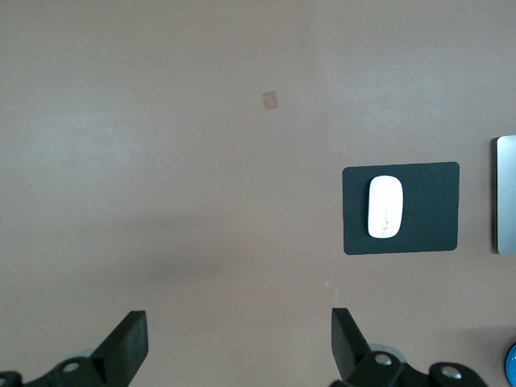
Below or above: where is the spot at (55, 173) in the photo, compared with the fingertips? The spot at (55, 173) appears above the fingertips in the photo.
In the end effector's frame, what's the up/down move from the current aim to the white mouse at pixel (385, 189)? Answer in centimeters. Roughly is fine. Relative to where the jaws point in the wrist view, the white mouse at pixel (385, 189) is 4 centimeters up.
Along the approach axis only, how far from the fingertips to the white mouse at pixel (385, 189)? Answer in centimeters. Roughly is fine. Looking down the gripper's axis, the fingertips are behind the white mouse at pixel (385, 189) by 38 centimeters.
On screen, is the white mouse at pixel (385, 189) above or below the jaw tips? The white mouse at pixel (385, 189) appears above the jaw tips in the photo.
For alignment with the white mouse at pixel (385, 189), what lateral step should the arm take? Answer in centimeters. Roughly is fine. The left/right displacement of the white mouse at pixel (385, 189) relative to the tool tip is 23 centimeters to the right.
